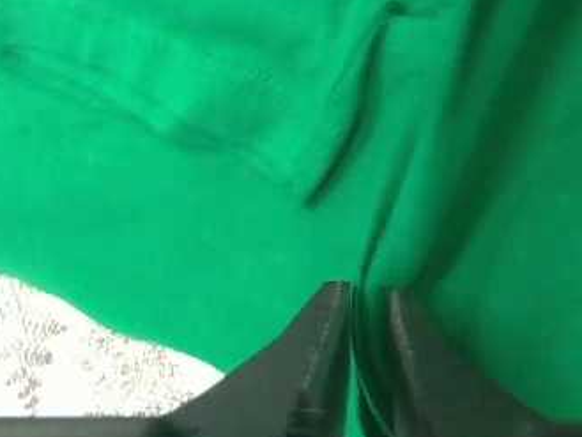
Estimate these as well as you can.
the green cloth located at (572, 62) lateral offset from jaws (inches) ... right: 2.0
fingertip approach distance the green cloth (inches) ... 2.2
